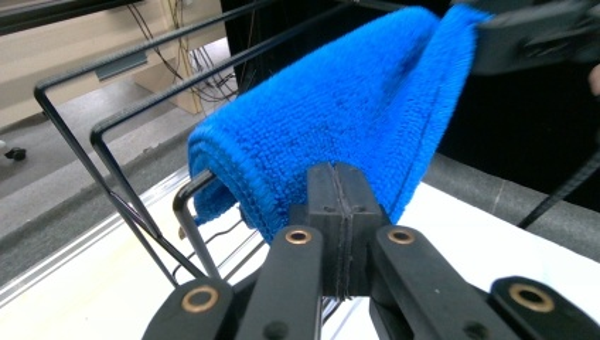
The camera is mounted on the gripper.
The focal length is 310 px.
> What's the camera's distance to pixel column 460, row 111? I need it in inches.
45.7 inches
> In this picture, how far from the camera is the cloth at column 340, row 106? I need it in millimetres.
124 millimetres
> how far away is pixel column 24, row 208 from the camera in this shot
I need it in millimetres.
1183 millimetres
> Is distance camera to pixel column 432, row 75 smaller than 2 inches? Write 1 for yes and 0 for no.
0
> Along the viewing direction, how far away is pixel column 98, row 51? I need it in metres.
1.155 metres
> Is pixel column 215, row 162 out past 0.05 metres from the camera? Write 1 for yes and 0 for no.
1
